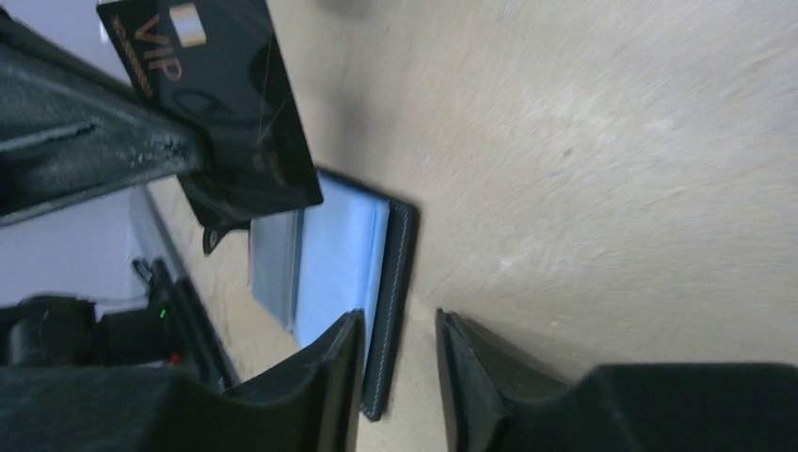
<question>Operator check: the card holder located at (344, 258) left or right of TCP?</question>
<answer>left</answer>
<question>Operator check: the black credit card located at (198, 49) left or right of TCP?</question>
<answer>left</answer>
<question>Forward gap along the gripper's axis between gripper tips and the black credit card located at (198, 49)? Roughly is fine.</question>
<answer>about 6 cm</answer>
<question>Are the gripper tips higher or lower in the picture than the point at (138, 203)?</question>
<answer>lower</answer>
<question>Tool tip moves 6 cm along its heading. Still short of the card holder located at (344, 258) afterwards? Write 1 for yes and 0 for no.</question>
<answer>0</answer>
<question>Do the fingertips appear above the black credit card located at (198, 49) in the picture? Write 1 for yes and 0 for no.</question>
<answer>0</answer>
